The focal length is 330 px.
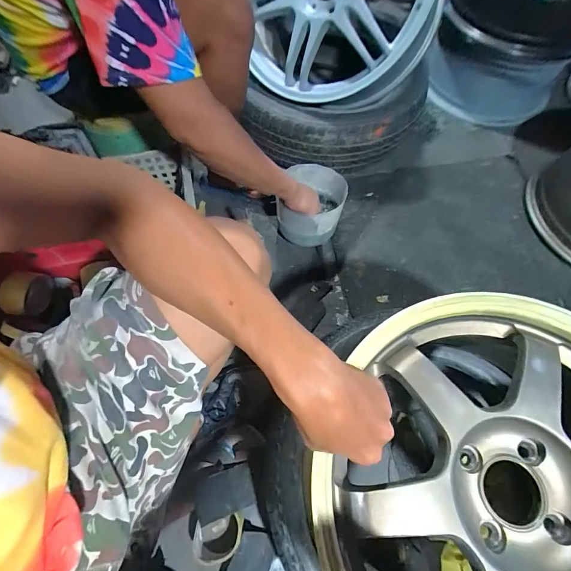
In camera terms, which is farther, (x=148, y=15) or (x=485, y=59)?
(x=485, y=59)

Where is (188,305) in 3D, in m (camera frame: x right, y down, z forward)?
(-0.081, 0.017, 0.278)

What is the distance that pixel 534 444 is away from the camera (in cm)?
39.0

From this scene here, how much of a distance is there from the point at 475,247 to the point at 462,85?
1.765ft

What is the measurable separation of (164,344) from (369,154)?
0.757 metres

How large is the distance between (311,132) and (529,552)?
31.48 inches

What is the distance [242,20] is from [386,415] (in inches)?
22.19

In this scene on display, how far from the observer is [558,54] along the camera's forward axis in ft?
2.760

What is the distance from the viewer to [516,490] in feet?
2.026

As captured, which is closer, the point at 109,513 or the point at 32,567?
the point at 32,567

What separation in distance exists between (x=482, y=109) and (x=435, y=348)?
874mm

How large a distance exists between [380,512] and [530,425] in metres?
0.194

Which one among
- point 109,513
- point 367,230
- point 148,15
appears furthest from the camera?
point 367,230

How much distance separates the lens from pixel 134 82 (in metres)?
0.436

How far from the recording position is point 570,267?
0.834m

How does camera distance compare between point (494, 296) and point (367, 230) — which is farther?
point (367, 230)

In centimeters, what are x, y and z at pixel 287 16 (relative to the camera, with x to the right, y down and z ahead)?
(0.4, -61.7, 75.8)

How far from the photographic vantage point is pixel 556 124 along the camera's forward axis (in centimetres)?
102.4

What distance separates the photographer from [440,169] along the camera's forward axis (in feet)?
3.126

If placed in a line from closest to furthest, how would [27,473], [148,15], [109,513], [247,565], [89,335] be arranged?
1. [27,473]
2. [89,335]
3. [109,513]
4. [148,15]
5. [247,565]

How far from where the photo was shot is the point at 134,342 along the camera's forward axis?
1.077 feet

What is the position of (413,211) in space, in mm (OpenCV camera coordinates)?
(343, -199, 893)

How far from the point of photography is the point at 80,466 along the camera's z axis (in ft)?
1.124
